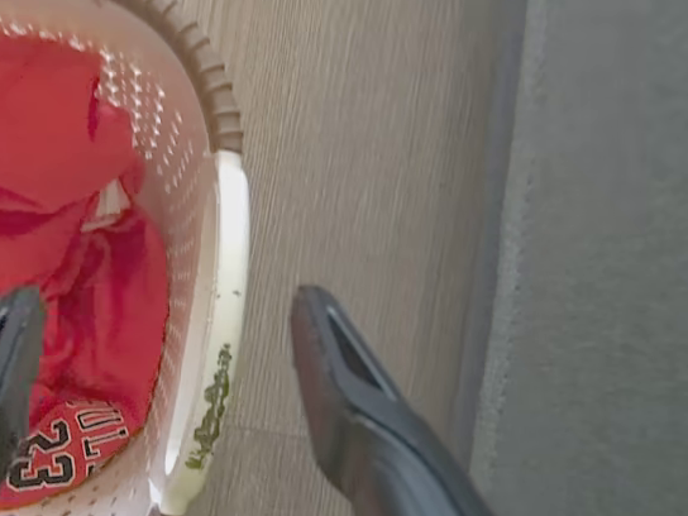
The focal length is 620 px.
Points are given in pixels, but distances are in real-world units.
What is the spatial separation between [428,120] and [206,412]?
0.25m

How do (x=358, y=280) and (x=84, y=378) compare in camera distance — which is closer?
(x=84, y=378)

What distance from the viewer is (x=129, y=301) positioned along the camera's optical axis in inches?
10.62

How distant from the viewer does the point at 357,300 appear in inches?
14.64

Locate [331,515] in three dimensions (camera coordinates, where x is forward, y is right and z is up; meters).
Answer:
(0.364, -0.009, -0.140)

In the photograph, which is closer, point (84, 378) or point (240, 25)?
point (84, 378)

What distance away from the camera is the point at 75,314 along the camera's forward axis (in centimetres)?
26.9

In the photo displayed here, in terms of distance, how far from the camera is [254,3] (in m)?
0.36

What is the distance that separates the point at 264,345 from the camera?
0.36 meters

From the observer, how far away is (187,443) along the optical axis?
0.18 meters

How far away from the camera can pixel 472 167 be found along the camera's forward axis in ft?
1.27

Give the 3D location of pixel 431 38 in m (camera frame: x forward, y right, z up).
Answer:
(0.389, 0.051, 0.131)

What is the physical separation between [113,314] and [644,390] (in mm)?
192

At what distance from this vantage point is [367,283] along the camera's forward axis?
1.226 feet

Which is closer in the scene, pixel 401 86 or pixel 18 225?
pixel 18 225

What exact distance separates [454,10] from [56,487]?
34.0 cm

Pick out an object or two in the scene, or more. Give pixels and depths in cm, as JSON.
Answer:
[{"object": "basket", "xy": [230, 272], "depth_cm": 19.0}]

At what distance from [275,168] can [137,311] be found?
0.429ft
